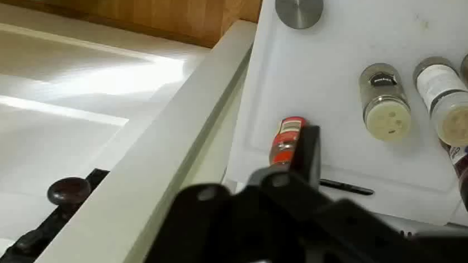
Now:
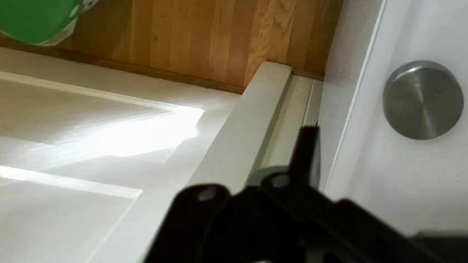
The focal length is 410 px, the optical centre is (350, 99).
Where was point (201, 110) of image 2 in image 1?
[180, 61]
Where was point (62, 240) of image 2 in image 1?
[64, 151]
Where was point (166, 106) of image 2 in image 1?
[148, 56]
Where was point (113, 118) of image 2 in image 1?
[101, 64]
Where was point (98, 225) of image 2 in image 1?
[92, 142]
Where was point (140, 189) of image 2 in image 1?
[127, 118]
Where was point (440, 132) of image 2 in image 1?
[310, 24]
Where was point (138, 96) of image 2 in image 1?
[123, 48]
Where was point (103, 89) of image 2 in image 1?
[91, 41]
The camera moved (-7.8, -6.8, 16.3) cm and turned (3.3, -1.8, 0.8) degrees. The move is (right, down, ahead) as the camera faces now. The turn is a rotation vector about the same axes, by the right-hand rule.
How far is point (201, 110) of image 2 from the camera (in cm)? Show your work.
Match in image 1: (180, 61)
Lens distortion: small
Without the rotation = (180, 61) rotated by (-3.3, 1.8, -0.8) degrees = (195, 87)
Shift in y = 87 - 110 = -23 px
Pixels from centre = 87 - 99 = -12 px
Depth = (focal length × move down - pixels from centre × move ahead) / shift = (410 × (-6.8) - (-12) × 16.3) / (-23) = (-2788 - (-195.6)) / (-23) = -2592.4 / (-23) = 112.7 cm
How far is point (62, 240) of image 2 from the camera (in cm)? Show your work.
Match in image 1: (64, 151)
Lens distortion: small
Without the rotation = (64, 151) rotated by (-3.3, 1.8, -0.8) degrees = (81, 178)
Shift in y = 178 - 240 = -62 px
Pixels from centre = 178 - 99 = 79 px
Depth = (focal length × move down - pixels from centre × move ahead) / shift = (410 × (-6.8) - 79 × 16.3) / (-62) = (-2788 - 1287.7) / (-62) = -4075.7 / (-62) = 65.7 cm
